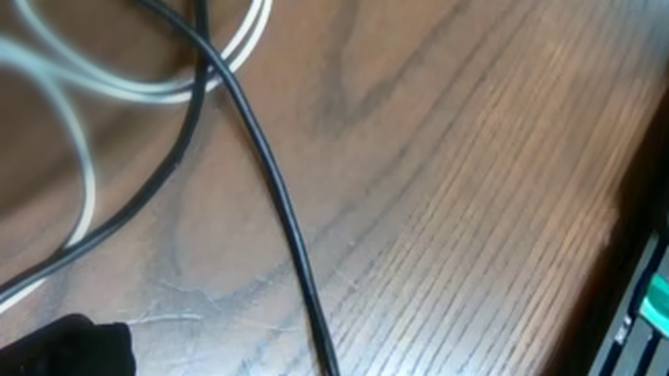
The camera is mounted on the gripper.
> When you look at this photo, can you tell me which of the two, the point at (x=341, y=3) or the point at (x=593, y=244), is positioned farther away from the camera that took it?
the point at (x=593, y=244)
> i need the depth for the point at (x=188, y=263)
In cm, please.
25.8 centimetres
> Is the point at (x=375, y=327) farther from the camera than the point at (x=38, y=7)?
yes
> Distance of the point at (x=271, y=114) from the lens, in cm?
27.2 centimetres
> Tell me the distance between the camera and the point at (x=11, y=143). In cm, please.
23.8 centimetres
